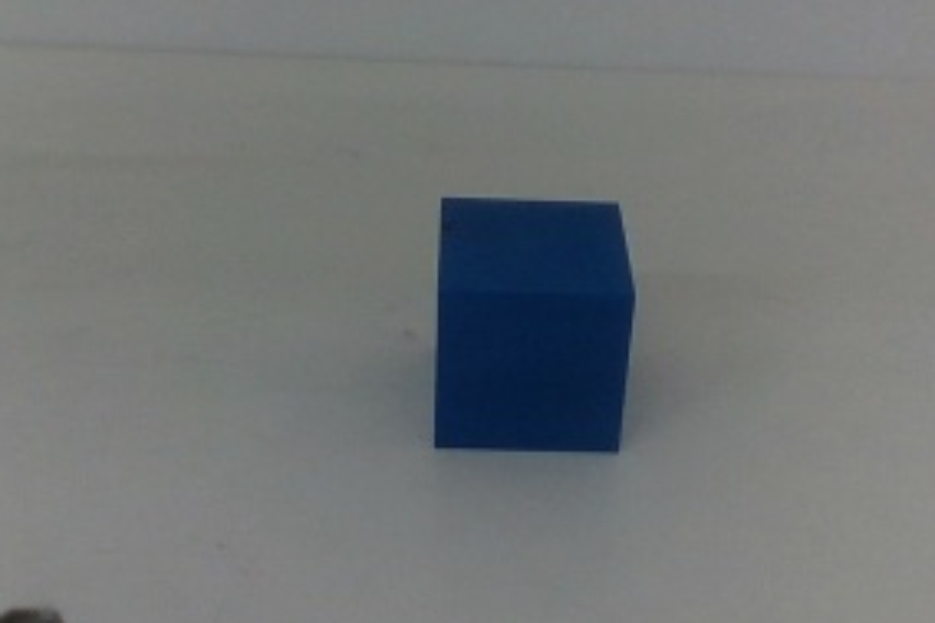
**Looking at the blue cube at (534, 285), how wide is it? Report lengths in m. Tell me briefly.**
About 0.049 m.

